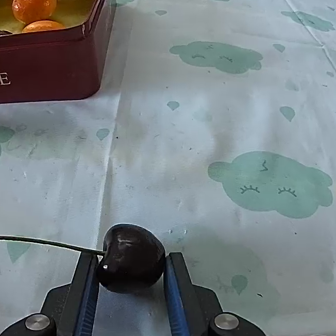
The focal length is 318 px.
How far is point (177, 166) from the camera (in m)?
0.165
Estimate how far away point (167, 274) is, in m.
0.108
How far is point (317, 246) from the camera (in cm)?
13.4
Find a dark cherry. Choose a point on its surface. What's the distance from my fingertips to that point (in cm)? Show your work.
Where the fingertips would meet: at (132, 268), depth ≈ 12.9 cm
Dark cherry: at (132, 251), depth ≈ 10.8 cm
Forward = object depth - fingertip depth = 10.8 - 12.9 = -2.1 cm
Right of the fingertips ≈ 0.0 cm
Down from the fingertips ≈ -1.2 cm
Straight-line distance = √(forward² + right² + down²) = √((-2.1)² + 0.0² + (-1.2)²) = 2.4 cm
